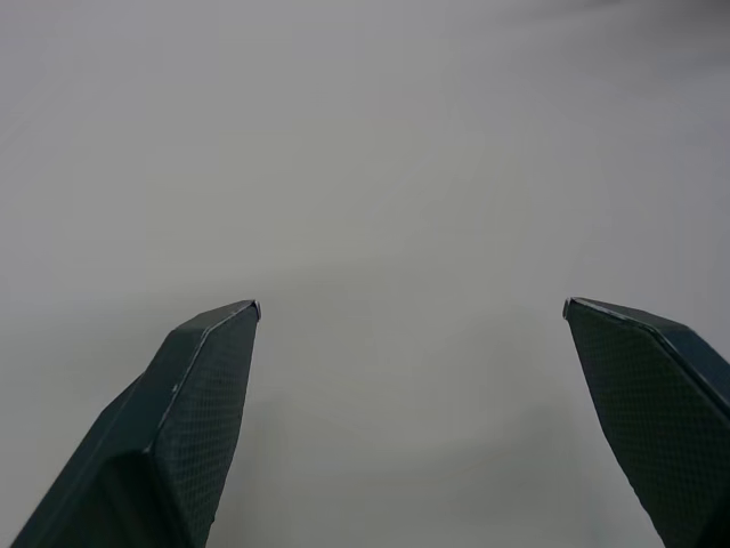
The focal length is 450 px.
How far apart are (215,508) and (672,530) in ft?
0.230

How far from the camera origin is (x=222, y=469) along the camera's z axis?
0.076 m

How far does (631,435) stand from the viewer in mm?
76

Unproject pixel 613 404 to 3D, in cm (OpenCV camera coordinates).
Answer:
(4.6, 2.4, 8.1)

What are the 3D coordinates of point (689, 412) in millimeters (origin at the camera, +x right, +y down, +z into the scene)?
(46, 20, 63)

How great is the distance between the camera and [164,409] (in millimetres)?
59

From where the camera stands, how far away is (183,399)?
0.202ft

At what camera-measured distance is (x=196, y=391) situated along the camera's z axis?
66mm

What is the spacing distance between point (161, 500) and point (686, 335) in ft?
0.263

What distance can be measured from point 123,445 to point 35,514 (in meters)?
0.011

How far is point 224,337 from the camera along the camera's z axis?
7.9 cm

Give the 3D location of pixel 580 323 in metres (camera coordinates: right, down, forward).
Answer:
(0.045, 0.011, 0.094)

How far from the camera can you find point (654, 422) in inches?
2.75

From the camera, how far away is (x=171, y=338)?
0.234 feet

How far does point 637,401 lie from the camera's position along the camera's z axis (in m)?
0.074
